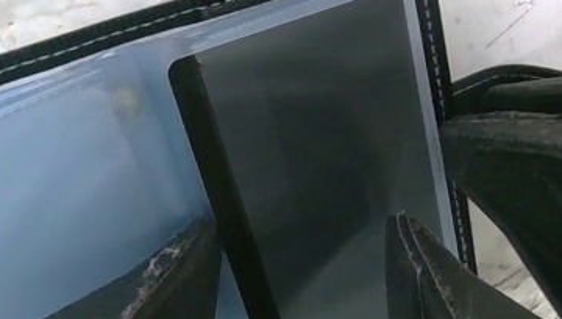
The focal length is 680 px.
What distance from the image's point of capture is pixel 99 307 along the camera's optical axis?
0.315 feet

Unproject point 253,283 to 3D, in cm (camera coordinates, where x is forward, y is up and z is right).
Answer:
(15.9, -2.9, -0.6)

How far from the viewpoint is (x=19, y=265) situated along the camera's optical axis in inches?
5.44

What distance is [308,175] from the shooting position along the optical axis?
0.16 m

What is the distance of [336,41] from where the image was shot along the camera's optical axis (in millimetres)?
152

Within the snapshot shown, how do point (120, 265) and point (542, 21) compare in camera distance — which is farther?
point (542, 21)

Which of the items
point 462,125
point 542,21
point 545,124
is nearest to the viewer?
point 545,124

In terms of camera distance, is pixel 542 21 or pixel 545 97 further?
pixel 542 21

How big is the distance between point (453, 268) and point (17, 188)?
84 mm

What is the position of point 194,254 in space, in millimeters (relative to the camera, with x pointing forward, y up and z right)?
(124, -17, -15)

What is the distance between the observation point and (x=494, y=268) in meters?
0.20

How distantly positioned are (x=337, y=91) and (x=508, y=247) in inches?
3.30

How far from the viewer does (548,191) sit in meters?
0.14

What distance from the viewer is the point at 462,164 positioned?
161mm

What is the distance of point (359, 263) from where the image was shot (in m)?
0.17

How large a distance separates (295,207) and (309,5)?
4.6cm

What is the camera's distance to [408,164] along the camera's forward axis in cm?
16.8

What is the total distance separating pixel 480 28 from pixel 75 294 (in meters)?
0.12

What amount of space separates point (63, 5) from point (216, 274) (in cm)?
6.2

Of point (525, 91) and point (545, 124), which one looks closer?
point (545, 124)

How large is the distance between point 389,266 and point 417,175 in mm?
26

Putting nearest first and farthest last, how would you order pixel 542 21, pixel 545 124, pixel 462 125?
pixel 545 124, pixel 462 125, pixel 542 21

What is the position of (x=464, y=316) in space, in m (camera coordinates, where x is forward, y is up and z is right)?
(0.088, -0.021, 0.024)
